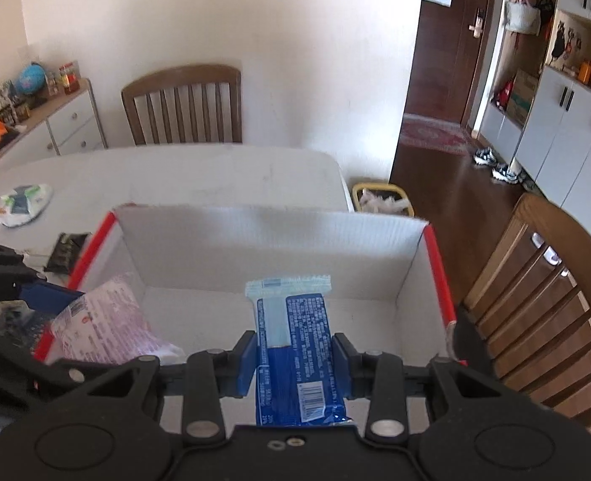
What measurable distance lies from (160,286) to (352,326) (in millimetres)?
217

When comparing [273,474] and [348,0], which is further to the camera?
[348,0]

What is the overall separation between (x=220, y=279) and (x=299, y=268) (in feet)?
0.28

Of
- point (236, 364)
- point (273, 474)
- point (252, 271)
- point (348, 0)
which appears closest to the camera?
point (273, 474)

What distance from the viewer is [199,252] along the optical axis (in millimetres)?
296

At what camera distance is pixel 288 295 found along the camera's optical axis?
0.497 feet

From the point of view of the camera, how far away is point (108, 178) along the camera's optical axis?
513 mm

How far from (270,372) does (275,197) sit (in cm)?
36.6

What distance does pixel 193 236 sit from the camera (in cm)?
28.2

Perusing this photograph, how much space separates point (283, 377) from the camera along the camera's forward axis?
0.12 m

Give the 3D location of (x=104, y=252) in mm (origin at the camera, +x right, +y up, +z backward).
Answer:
(-179, -8, -254)

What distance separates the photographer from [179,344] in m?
0.29

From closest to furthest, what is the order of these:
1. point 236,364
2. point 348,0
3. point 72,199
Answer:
point 236,364, point 72,199, point 348,0

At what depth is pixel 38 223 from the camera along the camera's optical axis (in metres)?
0.42

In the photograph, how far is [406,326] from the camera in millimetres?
286

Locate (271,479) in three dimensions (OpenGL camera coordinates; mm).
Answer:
(-4, -38, -39)

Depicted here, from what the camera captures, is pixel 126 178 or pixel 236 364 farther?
pixel 126 178

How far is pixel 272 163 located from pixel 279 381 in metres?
0.47

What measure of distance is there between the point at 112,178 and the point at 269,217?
16.25 inches

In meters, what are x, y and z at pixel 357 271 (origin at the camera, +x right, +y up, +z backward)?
(0.062, -0.030, -0.307)

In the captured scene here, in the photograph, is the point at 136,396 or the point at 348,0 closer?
the point at 136,396

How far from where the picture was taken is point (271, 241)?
0.956ft

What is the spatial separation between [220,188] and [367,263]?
29.4cm
